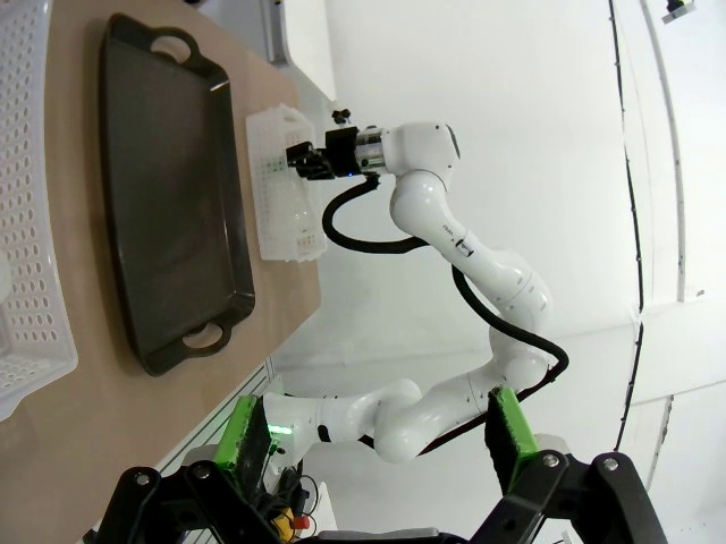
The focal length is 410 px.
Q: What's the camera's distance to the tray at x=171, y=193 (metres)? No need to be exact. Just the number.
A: 0.47
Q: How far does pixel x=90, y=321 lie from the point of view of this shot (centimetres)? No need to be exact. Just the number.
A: 32
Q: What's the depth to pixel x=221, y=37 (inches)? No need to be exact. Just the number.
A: 24
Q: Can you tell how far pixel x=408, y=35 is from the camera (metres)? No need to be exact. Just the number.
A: 1.45
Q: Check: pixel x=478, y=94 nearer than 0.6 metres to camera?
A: No.
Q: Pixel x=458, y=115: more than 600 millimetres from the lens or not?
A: Yes.
